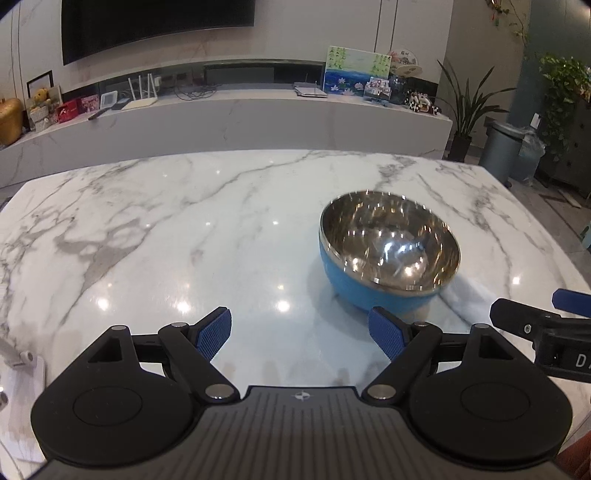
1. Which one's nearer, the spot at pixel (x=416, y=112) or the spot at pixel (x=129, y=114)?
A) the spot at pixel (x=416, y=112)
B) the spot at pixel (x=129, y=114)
B)
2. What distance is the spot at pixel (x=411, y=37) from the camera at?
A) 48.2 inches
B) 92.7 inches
A)
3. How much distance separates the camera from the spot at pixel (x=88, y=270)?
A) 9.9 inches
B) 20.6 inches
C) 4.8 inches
A)
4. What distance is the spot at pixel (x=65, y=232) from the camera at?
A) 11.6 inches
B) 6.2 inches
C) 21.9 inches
A)
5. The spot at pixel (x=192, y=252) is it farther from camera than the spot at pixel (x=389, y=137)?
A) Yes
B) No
B)
